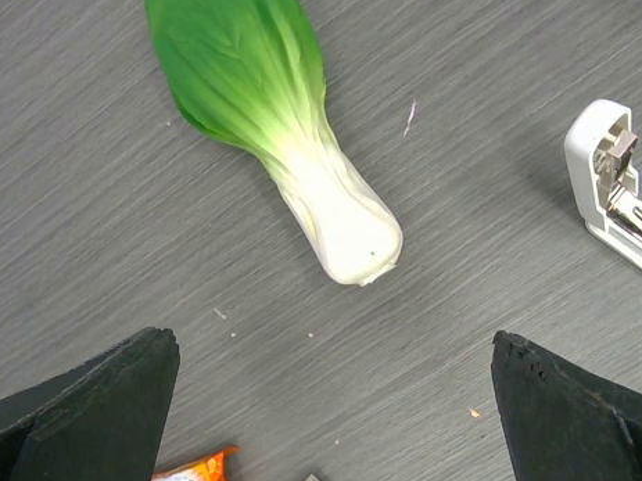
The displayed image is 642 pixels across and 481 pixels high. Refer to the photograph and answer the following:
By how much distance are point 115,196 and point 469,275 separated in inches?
10.32

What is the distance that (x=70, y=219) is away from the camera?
42.0cm

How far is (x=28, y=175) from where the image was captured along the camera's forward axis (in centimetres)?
43.3

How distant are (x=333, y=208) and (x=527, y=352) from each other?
0.206m

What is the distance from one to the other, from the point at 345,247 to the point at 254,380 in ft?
0.413

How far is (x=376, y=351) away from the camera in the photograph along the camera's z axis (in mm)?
354

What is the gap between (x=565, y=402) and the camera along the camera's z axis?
0.321ft

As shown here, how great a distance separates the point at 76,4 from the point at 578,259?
413mm

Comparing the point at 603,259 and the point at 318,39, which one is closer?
the point at 603,259

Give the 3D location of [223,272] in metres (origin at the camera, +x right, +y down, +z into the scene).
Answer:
(-0.068, 0.023, 0.386)

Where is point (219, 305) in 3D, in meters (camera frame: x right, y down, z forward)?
(-0.071, 0.046, 0.384)

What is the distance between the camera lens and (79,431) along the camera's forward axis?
0.094 m

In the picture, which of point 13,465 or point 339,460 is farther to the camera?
point 339,460

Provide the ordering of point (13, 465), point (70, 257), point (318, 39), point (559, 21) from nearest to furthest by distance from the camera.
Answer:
point (13, 465), point (559, 21), point (318, 39), point (70, 257)

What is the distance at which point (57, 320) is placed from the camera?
16.30 inches

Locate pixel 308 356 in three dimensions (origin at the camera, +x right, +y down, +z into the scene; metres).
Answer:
(-0.008, 0.079, 0.365)

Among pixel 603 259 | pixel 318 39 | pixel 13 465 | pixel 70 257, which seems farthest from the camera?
pixel 70 257

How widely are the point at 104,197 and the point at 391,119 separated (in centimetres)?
21.9

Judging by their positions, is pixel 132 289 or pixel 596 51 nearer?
pixel 596 51

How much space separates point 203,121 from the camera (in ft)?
1.159

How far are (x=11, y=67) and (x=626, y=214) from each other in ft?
1.499

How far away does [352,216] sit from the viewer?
314 mm

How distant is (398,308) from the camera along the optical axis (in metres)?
0.354
